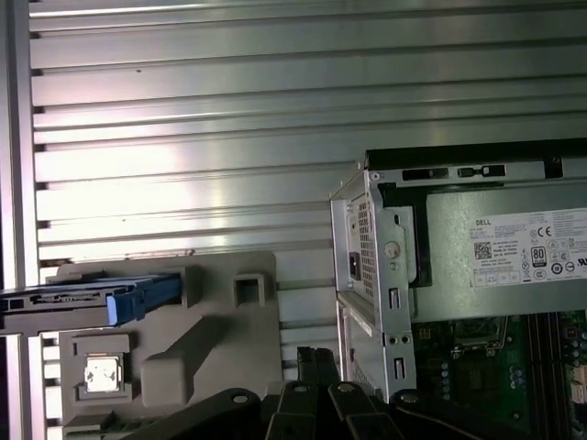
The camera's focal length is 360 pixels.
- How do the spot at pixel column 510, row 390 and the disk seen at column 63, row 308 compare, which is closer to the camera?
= disk seen at column 63, row 308
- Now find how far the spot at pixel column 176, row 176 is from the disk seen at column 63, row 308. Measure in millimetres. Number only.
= 189
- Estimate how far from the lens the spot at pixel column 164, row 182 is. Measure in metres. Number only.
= 0.372
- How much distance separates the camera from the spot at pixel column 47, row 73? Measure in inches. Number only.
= 14.7
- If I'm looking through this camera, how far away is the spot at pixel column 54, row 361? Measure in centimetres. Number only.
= 36.2
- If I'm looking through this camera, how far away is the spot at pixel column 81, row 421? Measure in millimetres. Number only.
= 337
